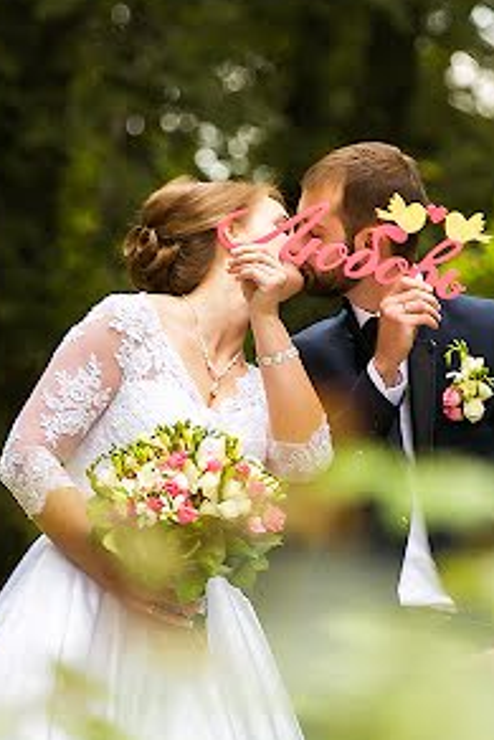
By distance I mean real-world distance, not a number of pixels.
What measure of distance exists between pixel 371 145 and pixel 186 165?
963 cm

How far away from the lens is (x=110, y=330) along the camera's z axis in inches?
195

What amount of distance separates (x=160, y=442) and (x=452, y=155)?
34.5ft

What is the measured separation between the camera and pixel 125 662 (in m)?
4.86

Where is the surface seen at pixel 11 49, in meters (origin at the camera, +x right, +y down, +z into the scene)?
(-1.36, -1.85, 14.04)

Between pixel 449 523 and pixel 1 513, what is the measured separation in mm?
13933

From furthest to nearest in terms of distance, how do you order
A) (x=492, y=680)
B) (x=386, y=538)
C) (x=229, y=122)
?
(x=229, y=122), (x=386, y=538), (x=492, y=680)

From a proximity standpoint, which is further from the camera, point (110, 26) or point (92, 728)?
point (110, 26)

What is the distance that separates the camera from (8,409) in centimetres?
1494

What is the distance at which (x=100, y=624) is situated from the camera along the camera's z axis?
493 cm

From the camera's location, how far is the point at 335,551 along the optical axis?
4.81 metres

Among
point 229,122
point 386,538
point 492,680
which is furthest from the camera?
point 229,122

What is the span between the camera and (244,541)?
14.9 ft

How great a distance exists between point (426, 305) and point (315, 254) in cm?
38

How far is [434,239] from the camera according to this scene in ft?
43.4

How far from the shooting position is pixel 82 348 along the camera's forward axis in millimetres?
4891

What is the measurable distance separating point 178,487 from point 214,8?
31.6 ft

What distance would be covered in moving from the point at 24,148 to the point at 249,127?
147 centimetres

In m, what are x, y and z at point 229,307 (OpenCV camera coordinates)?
(-0.04, -0.13, 5.11)

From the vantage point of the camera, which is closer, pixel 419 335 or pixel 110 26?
pixel 419 335

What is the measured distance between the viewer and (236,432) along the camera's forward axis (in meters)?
4.96

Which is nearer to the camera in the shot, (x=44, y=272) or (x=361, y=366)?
(x=361, y=366)

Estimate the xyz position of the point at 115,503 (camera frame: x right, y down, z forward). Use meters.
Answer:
(-0.24, 0.25, 4.53)
